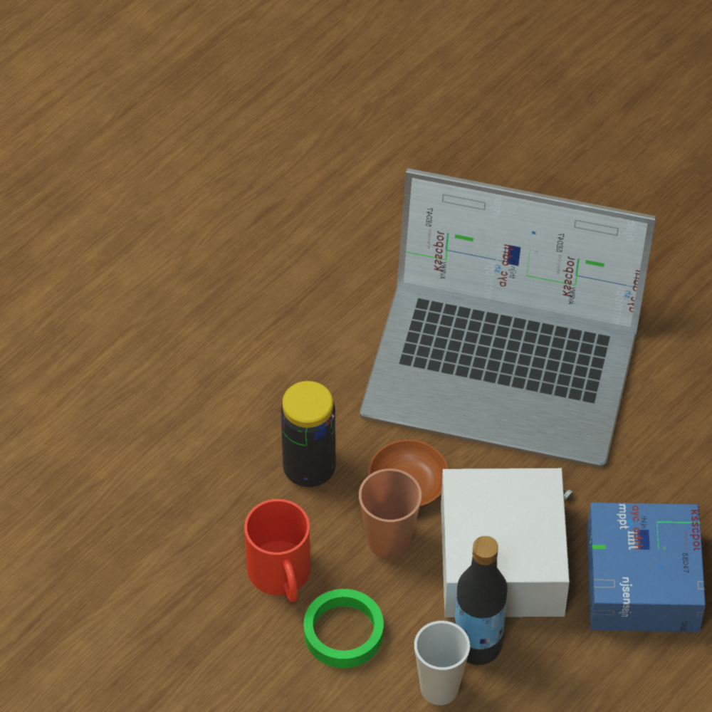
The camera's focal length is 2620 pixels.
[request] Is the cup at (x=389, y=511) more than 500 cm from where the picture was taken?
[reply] No.
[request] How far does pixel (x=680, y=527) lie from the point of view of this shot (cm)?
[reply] 325 cm.
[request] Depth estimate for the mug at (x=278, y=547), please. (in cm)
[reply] 331 cm.
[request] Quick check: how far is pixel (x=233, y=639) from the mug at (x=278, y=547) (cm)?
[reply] 14 cm.
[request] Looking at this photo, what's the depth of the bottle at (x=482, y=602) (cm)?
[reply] 310 cm.
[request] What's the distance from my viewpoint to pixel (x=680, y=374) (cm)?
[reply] 347 cm.
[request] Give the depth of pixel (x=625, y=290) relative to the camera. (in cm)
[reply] 345 cm.
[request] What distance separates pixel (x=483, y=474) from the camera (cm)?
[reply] 328 cm.
